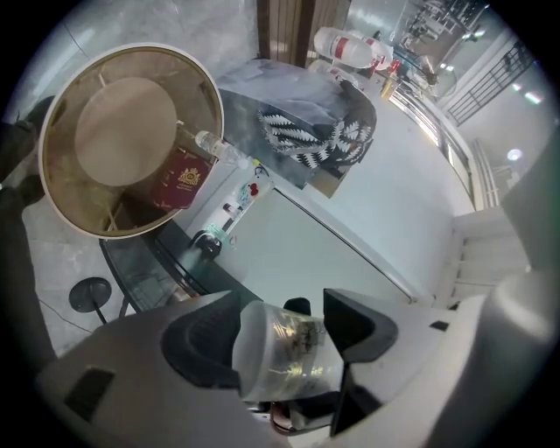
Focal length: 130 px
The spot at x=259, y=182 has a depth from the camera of 102.4 centimetres.
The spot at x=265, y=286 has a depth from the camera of 105.2 centimetres.
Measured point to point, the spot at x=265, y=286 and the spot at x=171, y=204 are 92.6 centimetres apart.
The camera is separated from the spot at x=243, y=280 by 104.8 centimetres.
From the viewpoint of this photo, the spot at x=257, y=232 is 112.8 centimetres away.
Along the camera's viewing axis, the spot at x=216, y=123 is 42.6 centimetres out.
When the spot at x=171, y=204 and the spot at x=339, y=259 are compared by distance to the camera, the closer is the spot at x=171, y=204.
